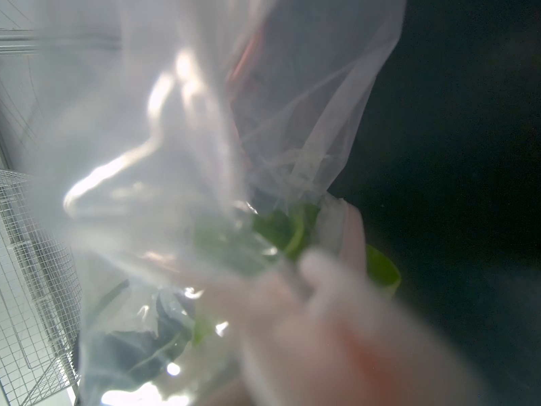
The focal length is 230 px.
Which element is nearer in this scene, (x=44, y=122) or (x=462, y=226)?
(x=462, y=226)

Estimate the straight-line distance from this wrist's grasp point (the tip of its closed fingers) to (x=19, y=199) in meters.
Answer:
0.665

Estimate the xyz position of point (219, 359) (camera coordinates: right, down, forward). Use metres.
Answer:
(-0.015, 0.042, 0.066)

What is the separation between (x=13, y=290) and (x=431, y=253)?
28.99 inches

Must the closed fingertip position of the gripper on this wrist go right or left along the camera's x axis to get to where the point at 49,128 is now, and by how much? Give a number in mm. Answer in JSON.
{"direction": "left", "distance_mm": 489}

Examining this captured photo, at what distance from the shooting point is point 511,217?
0.281ft

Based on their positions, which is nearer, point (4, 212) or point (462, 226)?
point (462, 226)

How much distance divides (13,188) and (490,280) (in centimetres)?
74.8

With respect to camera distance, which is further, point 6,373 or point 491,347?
point 6,373

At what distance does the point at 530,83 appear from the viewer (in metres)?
0.072

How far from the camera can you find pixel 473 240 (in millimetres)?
99

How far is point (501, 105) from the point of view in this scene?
0.260 feet

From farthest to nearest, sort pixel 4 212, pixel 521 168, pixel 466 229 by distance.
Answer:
pixel 4 212 → pixel 466 229 → pixel 521 168

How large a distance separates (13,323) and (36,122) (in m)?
0.406

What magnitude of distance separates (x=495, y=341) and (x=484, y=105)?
3.75 inches

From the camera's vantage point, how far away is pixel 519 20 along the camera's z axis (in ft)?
0.230

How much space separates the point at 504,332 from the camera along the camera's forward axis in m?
0.099

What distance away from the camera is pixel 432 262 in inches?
4.63

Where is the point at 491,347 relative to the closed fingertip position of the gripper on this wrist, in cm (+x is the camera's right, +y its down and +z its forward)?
(10.0, 1.2, 0.9)

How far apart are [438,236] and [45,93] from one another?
29.26 inches

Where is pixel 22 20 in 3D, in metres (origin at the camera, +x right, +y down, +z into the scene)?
(-0.520, -0.356, 0.462)

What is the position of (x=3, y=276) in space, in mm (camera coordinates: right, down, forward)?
(-559, 144, 471)

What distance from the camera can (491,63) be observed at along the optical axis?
7.8 cm

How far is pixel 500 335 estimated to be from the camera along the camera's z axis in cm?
10.1

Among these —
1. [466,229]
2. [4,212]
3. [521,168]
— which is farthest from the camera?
[4,212]

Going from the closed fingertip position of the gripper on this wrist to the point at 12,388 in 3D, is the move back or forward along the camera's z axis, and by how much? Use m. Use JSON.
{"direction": "forward", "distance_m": 0.380}

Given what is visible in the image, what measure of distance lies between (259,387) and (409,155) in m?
0.111
